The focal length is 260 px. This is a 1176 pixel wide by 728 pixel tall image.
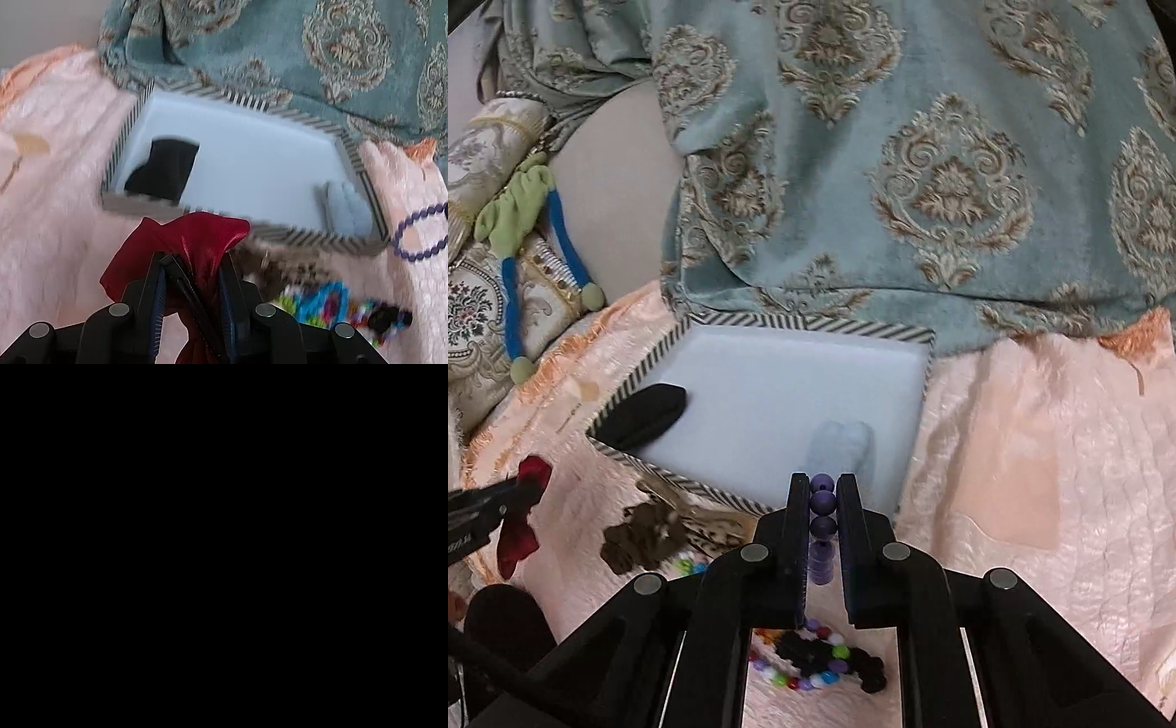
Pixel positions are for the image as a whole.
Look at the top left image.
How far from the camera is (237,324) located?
6.9 cm

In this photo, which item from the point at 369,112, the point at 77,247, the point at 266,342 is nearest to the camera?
the point at 266,342

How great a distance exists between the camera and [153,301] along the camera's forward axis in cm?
7.7

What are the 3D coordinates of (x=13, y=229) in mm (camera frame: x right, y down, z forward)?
(-183, 40, 173)

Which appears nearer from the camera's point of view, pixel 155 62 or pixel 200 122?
pixel 200 122

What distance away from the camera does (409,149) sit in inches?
19.90

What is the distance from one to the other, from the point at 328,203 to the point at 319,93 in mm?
265

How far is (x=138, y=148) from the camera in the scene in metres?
0.304

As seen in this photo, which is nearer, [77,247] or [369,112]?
[77,247]

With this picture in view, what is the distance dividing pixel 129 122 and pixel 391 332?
37.5 cm

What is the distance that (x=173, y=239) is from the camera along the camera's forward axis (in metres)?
0.113

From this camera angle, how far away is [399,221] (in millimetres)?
352

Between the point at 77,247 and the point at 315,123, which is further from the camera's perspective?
the point at 315,123

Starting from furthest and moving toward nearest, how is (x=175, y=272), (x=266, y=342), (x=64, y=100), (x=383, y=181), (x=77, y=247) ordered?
(x=383, y=181) → (x=64, y=100) → (x=77, y=247) → (x=175, y=272) → (x=266, y=342)

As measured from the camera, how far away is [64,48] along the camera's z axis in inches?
17.37

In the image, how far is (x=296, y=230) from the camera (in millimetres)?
240

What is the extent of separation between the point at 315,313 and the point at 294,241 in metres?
0.076

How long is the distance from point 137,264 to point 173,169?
0.137 metres

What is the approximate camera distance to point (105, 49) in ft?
1.252

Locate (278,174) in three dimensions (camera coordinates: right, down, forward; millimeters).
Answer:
(71, -10, 338)

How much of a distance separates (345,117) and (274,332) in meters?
0.521

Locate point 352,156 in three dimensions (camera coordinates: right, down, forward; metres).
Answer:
(0.205, -0.043, 0.384)

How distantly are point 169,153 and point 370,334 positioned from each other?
281 mm
